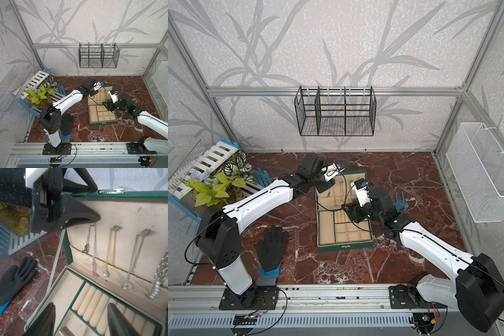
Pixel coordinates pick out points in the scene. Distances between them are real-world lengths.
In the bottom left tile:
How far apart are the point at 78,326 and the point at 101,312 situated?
57 mm

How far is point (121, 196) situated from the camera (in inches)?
4.29

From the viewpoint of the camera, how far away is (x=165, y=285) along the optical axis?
0.478ft

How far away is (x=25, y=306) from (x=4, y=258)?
1.007 ft

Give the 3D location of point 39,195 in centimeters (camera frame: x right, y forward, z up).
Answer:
(-4.3, 9.0, 5.1)

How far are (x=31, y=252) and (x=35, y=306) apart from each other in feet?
0.779

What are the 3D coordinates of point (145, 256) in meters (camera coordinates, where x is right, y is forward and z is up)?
(0.092, 0.146, -0.006)

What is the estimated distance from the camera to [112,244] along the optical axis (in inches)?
6.72

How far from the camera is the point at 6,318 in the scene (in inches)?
11.76

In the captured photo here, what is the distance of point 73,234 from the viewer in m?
0.220

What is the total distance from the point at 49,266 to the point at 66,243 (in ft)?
0.547

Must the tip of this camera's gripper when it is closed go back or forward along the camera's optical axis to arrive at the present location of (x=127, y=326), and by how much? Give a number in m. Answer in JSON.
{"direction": "back", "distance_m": 0.031}

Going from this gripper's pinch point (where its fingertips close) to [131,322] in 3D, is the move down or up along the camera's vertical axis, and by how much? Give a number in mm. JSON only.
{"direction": "down", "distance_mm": 65}

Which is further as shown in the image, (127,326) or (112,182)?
(112,182)

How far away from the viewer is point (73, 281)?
0.250m

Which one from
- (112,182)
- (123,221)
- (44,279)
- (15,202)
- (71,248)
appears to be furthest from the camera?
(112,182)

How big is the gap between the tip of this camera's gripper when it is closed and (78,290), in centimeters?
13.2

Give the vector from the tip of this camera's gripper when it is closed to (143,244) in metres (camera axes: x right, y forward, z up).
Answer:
(0.089, 0.045, 0.061)

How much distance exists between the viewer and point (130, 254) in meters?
0.159

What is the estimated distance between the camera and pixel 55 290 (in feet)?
0.807

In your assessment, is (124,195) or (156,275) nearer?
(124,195)

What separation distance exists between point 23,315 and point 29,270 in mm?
139

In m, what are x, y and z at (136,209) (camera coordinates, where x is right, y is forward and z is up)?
(0.067, 0.122, 0.051)

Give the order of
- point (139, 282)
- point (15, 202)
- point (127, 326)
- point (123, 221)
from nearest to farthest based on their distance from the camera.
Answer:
point (127, 326) → point (15, 202) → point (123, 221) → point (139, 282)

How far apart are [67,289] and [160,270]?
19.8 centimetres

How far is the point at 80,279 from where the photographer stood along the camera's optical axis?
0.795ft
